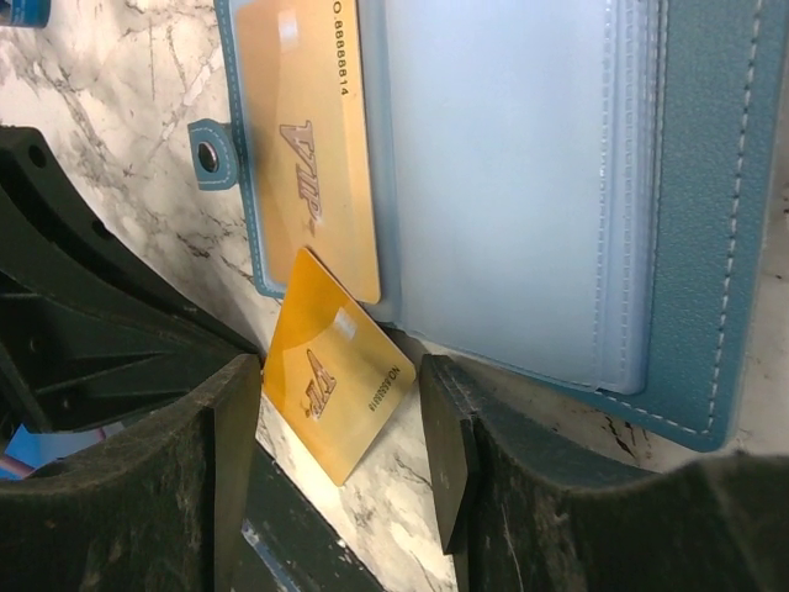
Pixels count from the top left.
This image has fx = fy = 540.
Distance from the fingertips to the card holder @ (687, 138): 99 mm.
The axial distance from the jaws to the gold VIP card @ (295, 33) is 67 mm.
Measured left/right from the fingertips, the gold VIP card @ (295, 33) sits 12 mm to the left.
